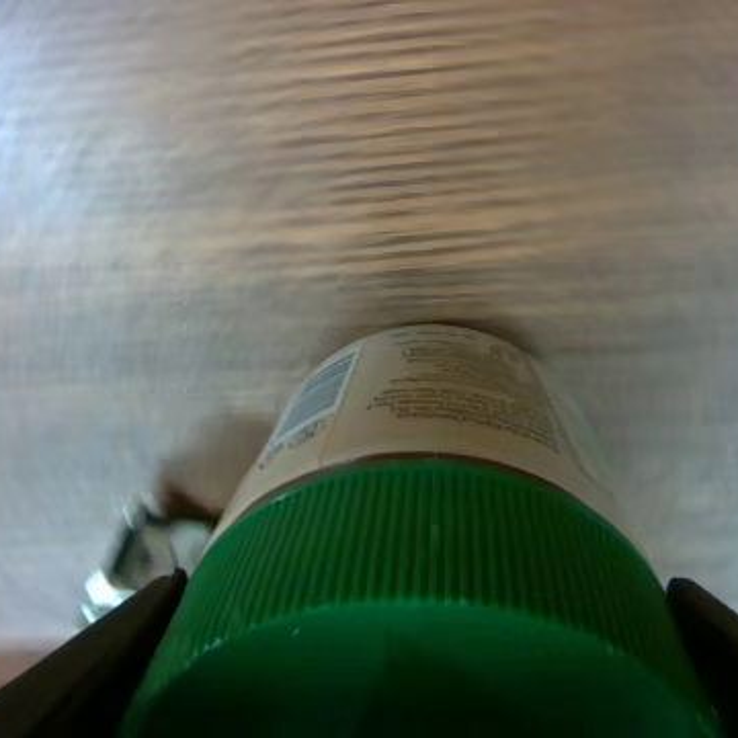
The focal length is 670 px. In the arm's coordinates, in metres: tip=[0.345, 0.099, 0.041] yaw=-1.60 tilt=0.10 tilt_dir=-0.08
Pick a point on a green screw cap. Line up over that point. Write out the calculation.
Green screw cap: at (415, 595)
Spot straight below the gripper: (426, 445)
Gap right in the image: about -0.001 m
Gap up in the image: about 0.027 m, after correcting for the viewing angle (in raw pixels, the point is below the landing spot)
Image right, in the arm's axes = (cos(yaw), sin(yaw)) = (cos(-1.60), sin(-1.60)) = (-0.029, -1.000)
Image up, in the arm's axes = (-sin(yaw), cos(yaw)) = (1.000, -0.029)
Move = gap right * image right + gap up * image up = -0.001 * (-0.029, -1.000) + 0.027 * (1.000, -0.029) = (0.027, 0.000) m
Target = tip + move = (0.345, 0.099) + (0.027, 0.000) = (0.372, 0.099) m
Length of the move = sqrt(0.027^2 + 0.000^2) = 0.027 m
Lined up before the move (within 0.02 m)? 0.027 >= 0.02, so no
